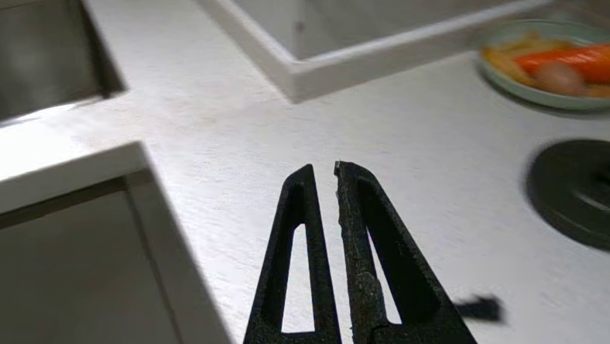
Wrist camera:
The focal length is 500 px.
does the counter at column 416, row 137 sit further than 300 mm away from the lens

Yes

What distance separates the spot at column 527, row 133 from the camera? Answer in mm.

It's roughly 519 mm from the lens.

Is the spot at column 531, row 312 in front of the spot at column 39, row 93, as seen from the camera?

Yes

If I'm looking through this camera, how far away is the spot at column 28, row 149? Answer in mm.

Its depth is about 519 mm.

Could you estimate how far the spot at column 445, row 200 is from the camera? Answer in mm.

Roughly 446 mm.

Guess how far the spot at column 94, row 270 is from the lens. Answer in mm.

Estimated at 622 mm.

What is the distance between the spot at column 94, row 270 and the counter at column 416, row 137, measured point to point? Answer in mm.

I'd say 426 mm.

I'd like the distance from the camera to the spot at column 359, row 73. Answer in mm.

Maybe 596 mm.

